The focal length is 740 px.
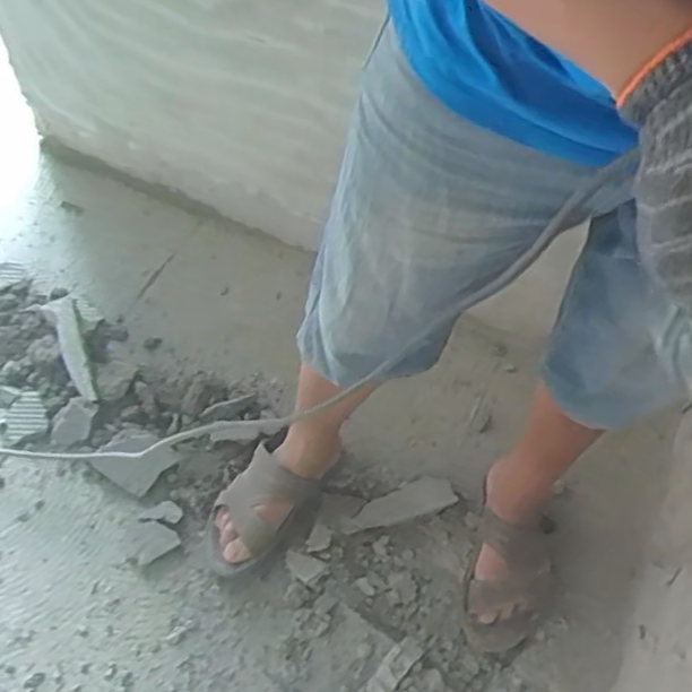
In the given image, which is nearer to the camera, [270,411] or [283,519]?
[283,519]

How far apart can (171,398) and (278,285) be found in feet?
0.917

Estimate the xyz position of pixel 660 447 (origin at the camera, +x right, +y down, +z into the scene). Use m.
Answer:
(0.489, 0.157, 1.149)

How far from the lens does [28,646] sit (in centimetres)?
92.2

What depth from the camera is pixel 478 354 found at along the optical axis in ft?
4.068

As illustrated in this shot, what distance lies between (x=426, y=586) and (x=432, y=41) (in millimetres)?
795

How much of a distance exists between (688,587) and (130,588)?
696mm

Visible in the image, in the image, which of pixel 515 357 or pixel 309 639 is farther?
pixel 515 357

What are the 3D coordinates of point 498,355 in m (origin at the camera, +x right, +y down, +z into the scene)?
(0.255, 0.016, 1.239)

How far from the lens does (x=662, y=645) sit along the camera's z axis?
0.873m

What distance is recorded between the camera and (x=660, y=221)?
275 millimetres

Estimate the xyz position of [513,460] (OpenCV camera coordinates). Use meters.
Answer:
(0.231, 0.158, 1.016)

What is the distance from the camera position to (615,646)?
0.996 metres

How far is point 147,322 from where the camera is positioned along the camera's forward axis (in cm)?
122.0

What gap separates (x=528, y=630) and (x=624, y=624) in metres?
0.133

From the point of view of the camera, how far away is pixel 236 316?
1.253m

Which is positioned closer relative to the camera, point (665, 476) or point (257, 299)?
point (665, 476)

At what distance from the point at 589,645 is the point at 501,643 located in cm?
12.2

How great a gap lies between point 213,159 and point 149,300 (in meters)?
0.259

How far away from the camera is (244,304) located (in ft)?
4.144

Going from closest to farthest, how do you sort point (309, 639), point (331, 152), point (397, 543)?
point (309, 639) < point (397, 543) < point (331, 152)

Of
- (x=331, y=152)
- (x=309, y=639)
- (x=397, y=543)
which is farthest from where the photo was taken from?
(x=331, y=152)

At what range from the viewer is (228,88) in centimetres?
117.6
